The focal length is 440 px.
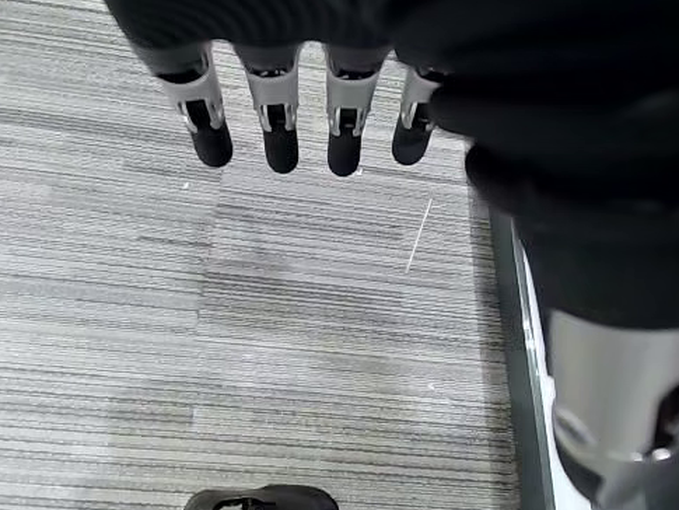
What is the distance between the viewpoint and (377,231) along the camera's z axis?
70.3cm

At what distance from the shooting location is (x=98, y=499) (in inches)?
19.71

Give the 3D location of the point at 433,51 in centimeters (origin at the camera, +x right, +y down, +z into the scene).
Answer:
(1.3, -2.8, 6.1)

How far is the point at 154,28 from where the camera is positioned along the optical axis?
7.9cm

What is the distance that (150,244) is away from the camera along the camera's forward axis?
0.632m

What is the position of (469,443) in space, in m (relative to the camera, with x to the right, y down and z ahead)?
(0.178, 0.258, 0.592)

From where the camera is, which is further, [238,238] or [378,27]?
[238,238]

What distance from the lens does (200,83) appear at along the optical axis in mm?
130

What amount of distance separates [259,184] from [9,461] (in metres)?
0.478

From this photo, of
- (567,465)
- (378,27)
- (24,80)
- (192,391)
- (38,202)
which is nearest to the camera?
(378,27)

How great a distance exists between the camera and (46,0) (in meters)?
0.790

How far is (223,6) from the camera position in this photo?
0.073m

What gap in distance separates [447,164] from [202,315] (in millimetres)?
488

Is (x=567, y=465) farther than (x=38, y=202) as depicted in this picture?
No

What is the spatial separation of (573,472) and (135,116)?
77.2 centimetres

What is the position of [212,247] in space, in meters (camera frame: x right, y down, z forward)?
(-0.188, -0.011, 0.646)

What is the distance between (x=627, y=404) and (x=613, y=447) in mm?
23

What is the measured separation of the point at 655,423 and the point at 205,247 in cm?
61.4

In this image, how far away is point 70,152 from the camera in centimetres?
67.2

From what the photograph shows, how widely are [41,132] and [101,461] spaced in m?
0.494

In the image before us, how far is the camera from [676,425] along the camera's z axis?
0.094m

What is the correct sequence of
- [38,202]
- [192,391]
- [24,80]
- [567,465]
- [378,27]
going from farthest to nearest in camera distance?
[24,80] > [38,202] > [192,391] > [567,465] > [378,27]

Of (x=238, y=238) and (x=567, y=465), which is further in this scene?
(x=238, y=238)
